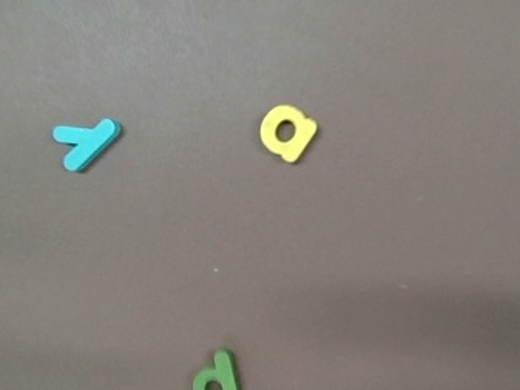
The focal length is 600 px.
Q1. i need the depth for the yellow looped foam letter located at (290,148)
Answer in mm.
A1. 306 mm

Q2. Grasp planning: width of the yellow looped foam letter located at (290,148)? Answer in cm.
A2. 2.7 cm

